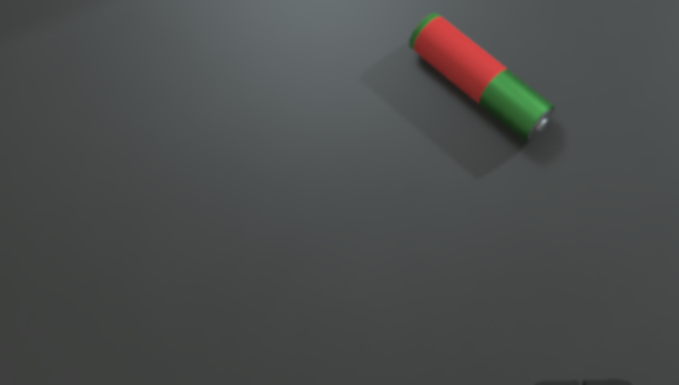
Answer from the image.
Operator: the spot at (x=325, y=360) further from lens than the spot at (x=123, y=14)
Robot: no
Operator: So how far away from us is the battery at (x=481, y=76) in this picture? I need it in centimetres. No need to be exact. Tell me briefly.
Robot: Depth: 36 cm.
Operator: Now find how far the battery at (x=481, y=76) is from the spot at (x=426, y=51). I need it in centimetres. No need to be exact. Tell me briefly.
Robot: That's roughly 3 cm.
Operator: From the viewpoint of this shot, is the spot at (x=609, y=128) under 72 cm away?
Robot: yes
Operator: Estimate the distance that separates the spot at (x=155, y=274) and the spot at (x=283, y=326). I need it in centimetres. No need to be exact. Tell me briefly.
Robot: That's roughly 6 cm.
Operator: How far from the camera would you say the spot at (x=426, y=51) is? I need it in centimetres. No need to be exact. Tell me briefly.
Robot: Estimated at 37 cm.
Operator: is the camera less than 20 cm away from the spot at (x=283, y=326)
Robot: no
